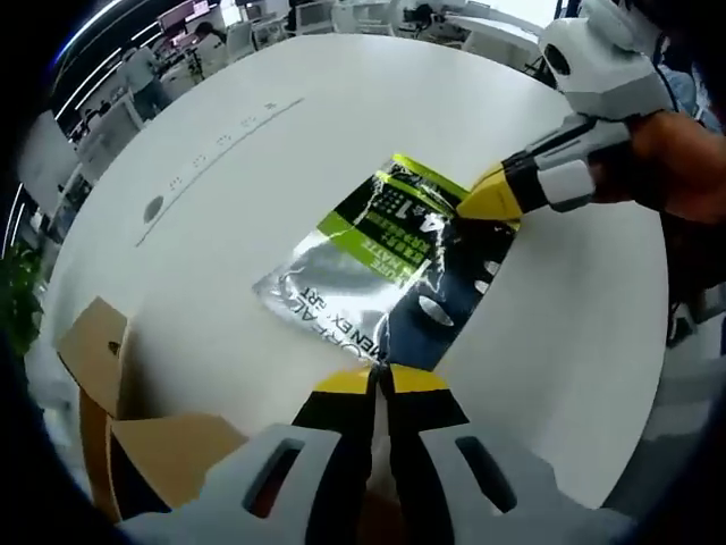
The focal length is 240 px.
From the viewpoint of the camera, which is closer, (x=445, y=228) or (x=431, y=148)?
(x=445, y=228)

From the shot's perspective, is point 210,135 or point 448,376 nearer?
point 448,376

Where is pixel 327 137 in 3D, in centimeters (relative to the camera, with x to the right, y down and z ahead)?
(-4.7, -12.7, 21.8)

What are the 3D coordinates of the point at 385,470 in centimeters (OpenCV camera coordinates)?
(0.7, 12.0, 10.1)

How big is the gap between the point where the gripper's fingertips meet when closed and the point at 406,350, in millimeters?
22

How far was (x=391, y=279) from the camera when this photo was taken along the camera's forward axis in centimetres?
14.9

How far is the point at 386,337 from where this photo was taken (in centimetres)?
13.4

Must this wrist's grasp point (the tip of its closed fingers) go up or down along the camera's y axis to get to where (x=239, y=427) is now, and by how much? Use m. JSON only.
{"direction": "down", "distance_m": 0.057}

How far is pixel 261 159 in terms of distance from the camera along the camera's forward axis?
0.211 meters

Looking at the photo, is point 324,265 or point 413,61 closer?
point 324,265

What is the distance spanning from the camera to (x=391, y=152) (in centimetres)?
20.2

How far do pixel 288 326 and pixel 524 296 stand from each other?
0.158 metres

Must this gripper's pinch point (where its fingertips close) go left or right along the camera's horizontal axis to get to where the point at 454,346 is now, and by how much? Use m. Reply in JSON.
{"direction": "right", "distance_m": 0.050}

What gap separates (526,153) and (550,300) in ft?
0.340

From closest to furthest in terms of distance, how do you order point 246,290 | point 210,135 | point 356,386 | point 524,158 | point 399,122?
point 356,386, point 524,158, point 246,290, point 399,122, point 210,135

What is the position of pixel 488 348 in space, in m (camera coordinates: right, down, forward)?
(0.071, 0.052, 0.130)

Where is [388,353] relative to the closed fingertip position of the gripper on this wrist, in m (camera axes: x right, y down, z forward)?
(0.011, 0.000, 0.006)

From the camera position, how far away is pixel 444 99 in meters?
0.250

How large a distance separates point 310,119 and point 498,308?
0.878 feet

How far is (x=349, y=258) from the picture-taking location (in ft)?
0.513

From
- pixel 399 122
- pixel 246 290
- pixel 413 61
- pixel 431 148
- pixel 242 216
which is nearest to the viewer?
pixel 246 290

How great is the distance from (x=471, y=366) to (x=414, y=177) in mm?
145

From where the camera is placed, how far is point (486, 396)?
117 mm

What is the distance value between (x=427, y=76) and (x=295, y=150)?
0.828 ft

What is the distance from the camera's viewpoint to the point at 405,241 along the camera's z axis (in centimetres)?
16.0

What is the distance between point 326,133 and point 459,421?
10.12 inches

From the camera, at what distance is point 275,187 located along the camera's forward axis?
19.2cm
